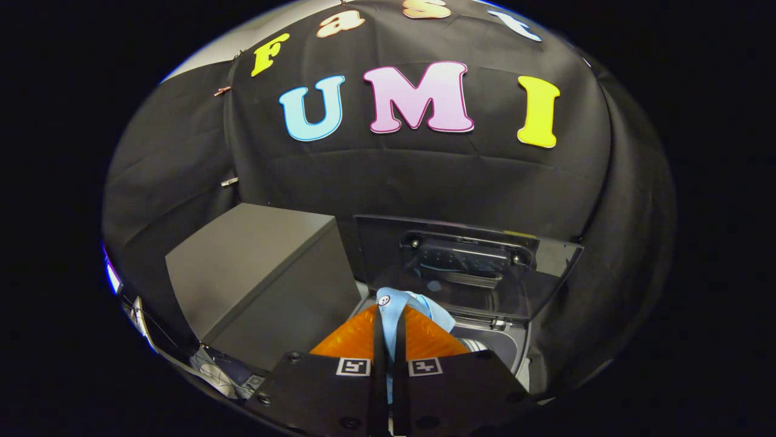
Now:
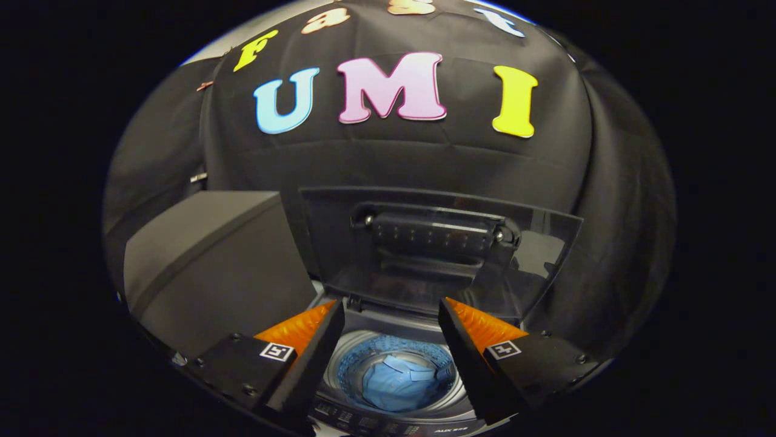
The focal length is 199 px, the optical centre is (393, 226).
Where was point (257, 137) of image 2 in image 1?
[289, 144]
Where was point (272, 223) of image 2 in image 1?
[330, 243]
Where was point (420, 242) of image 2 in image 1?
[455, 263]
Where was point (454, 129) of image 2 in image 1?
[481, 141]
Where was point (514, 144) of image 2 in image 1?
[537, 154]
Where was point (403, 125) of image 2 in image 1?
[433, 136]
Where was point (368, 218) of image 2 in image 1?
[415, 242]
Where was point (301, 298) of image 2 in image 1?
[346, 304]
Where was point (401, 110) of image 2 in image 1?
[431, 122]
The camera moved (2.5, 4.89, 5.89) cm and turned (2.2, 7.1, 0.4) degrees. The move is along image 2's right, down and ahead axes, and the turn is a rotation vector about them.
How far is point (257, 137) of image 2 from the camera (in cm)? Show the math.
In image 1: (289, 144)
Lens distortion: too large to triangulate
Estimated depth ≈ 60.5 cm
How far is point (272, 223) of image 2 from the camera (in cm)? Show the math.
In image 1: (330, 243)
Lens distortion: too large to triangulate
Estimated depth ≈ 25.6 cm
